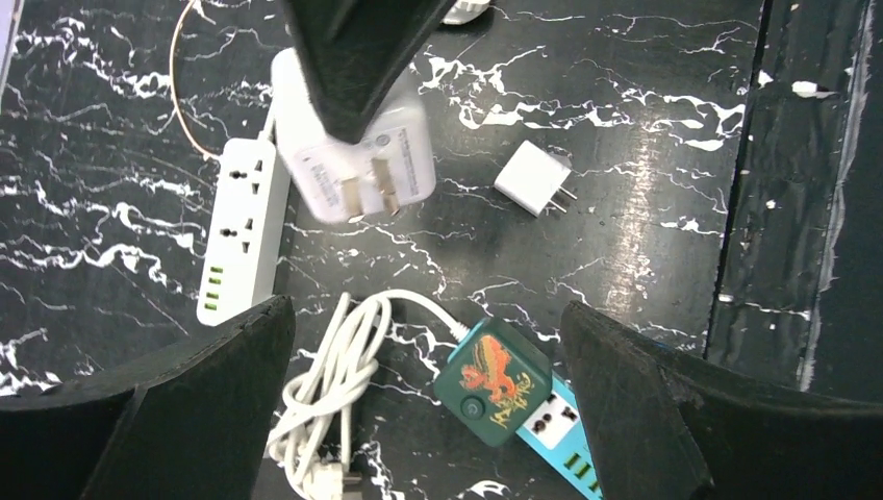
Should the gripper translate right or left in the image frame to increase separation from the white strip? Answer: Right.
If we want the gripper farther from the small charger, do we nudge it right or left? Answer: Left.
